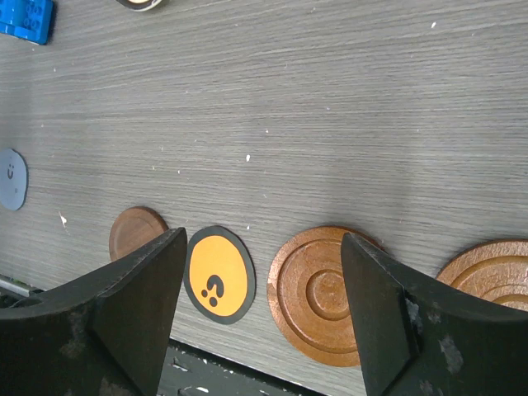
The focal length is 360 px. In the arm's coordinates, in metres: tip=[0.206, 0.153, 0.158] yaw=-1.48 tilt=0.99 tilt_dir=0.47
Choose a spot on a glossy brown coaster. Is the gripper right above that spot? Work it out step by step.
Glossy brown coaster: pixel (308, 300)
Going straight down, the gripper lands at: (354, 223)
Error right in the picture ≈ -0.036 m
Error up in the picture ≈ -0.064 m
Picture right, in the arm's axes = (cos(yaw), sin(yaw)) = (cos(-1.48), sin(-1.48)) = (0.091, -0.996)
Picture up, in the arm's axes = (-sin(yaw), cos(yaw)) = (0.996, 0.091)
Move = error right × picture right + error up × picture up = -0.036 × (0.091, -0.996) + (-0.064) × (0.996, 0.091) = (-0.067, 0.030) m
Target = tip + move = (0.206, 0.153) + (-0.067, 0.030) = (0.139, 0.183) m
Distance to move = √((-0.067)² + 0.030²) = 0.073 m
Lined up (within 0.02 m)? 0.073 ≥ 0.02, so no
